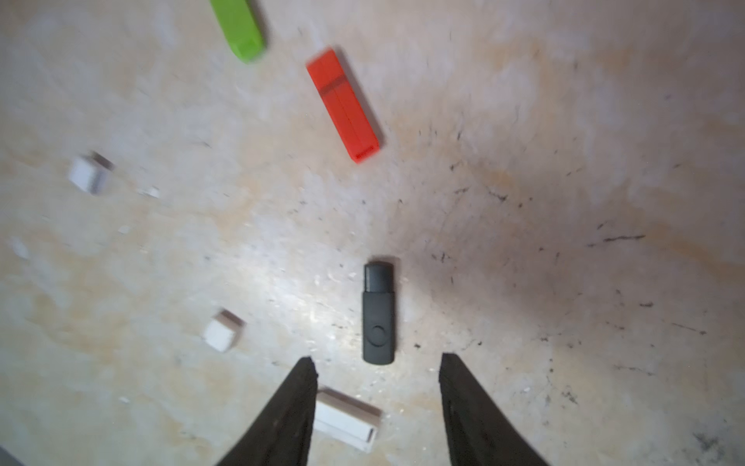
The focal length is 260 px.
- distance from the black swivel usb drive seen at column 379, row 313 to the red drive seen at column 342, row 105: 108 millimeters.
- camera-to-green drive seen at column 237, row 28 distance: 143 millimeters.
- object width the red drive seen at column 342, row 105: 18 millimeters.
